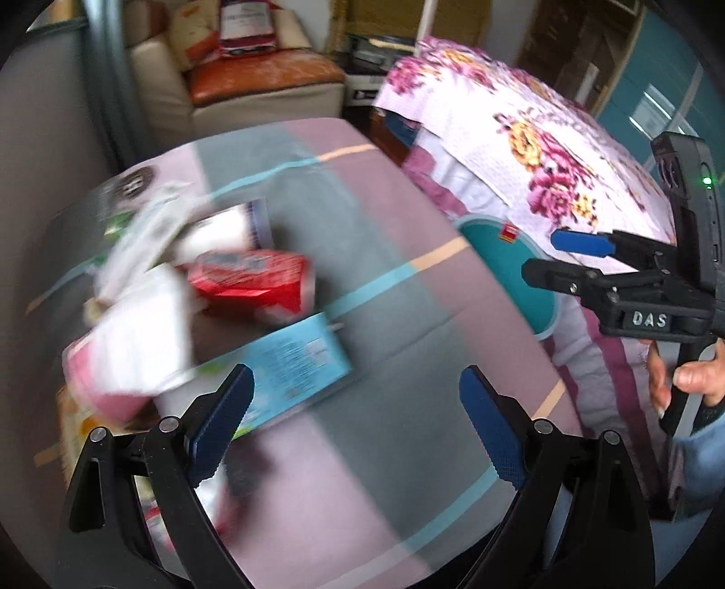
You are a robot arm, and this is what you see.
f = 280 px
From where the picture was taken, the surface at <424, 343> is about 25.1 centimetres away.
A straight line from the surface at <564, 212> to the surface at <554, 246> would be 33.0 centimetres long.
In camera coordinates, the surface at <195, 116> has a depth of 72.9 centimetres.
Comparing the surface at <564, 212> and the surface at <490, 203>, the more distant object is the surface at <490, 203>.
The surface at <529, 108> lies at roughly 47.5 centimetres from the camera.
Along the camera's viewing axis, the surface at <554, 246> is 20.3 centimetres out.
